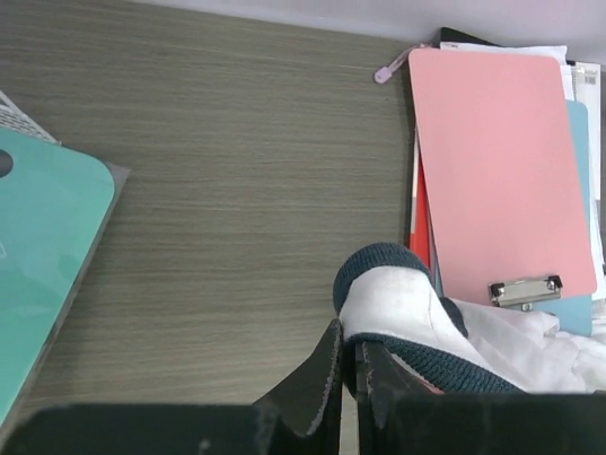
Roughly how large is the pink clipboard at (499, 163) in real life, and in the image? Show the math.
Physical size: about 27.8 cm
Opposite edges: (483, 53), (517, 279)
Size in pixels = sqrt((517 - 483)^2 + (279 - 53)^2) = 229 px
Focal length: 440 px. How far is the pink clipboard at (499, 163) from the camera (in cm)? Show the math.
Depth = focal length * physical size / size in pixels = 440 * 27.8 / 229 = 53.4 cm
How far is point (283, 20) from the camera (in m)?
0.496
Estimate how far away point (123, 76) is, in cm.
44.1
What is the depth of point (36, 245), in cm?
37.5
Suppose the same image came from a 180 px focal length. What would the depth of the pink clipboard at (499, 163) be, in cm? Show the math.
Depth = focal length * physical size / size in pixels = 180 * 27.8 / 229 = 21.9 cm
